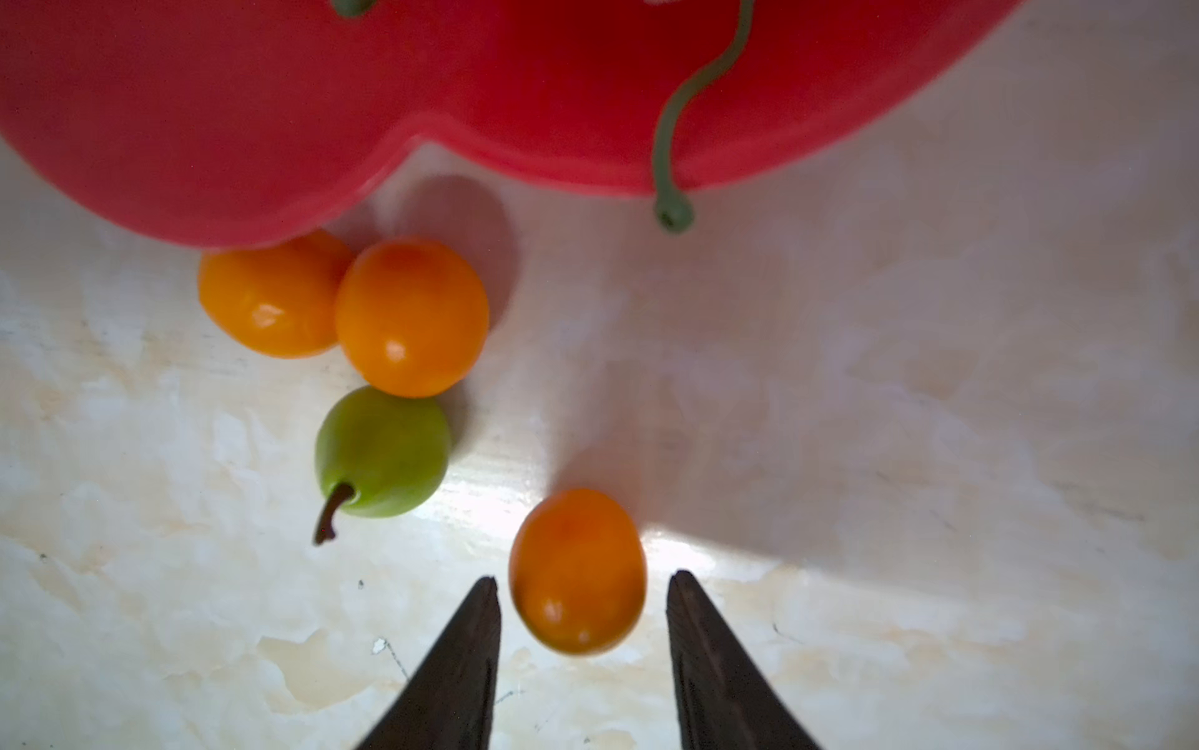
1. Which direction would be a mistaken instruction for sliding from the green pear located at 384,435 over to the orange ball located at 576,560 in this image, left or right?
left
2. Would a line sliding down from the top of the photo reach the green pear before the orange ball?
yes
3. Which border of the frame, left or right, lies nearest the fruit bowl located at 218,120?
left
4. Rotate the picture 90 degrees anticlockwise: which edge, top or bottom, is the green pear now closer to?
bottom
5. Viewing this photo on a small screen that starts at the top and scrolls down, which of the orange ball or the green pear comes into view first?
the green pear
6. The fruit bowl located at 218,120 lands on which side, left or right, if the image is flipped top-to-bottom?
left
